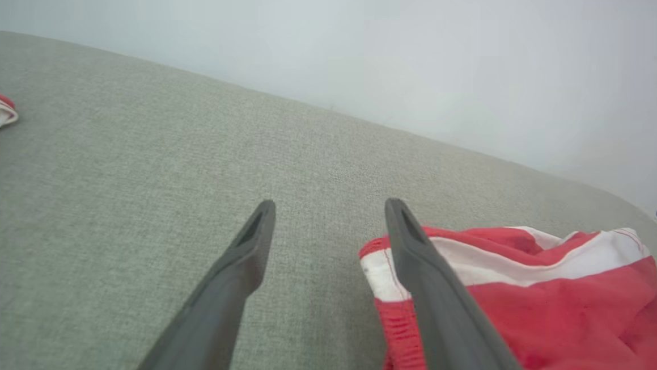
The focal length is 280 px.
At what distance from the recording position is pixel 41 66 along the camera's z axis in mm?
227

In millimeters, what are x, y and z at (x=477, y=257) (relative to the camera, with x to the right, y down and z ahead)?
(81, 40, 148)

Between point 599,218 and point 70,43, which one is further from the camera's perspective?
point 599,218

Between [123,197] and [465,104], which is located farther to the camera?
[465,104]

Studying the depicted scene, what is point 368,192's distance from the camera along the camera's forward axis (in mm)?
220

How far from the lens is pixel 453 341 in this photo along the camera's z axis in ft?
0.196

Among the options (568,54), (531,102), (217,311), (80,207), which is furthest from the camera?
(531,102)

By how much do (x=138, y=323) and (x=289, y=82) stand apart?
1.348 ft

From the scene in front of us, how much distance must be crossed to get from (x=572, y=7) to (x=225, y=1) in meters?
0.489

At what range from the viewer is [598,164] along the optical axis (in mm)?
571

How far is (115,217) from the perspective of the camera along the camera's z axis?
0.479 feet

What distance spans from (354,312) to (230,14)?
0.420m

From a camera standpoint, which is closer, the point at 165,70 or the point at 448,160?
the point at 165,70

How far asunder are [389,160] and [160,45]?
390mm

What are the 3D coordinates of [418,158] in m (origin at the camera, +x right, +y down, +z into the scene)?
(0.095, -0.028, 0.293)

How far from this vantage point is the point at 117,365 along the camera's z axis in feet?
0.344

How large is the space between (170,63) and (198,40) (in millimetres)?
61

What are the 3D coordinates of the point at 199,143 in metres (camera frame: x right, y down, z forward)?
(-0.096, -0.031, 0.206)

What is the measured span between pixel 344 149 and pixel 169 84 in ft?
0.562

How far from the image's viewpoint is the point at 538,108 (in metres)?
0.489

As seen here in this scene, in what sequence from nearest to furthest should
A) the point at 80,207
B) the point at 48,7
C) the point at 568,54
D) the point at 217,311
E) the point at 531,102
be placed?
the point at 217,311 < the point at 80,207 < the point at 48,7 < the point at 568,54 < the point at 531,102

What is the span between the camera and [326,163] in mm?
232

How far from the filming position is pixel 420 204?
0.232 meters
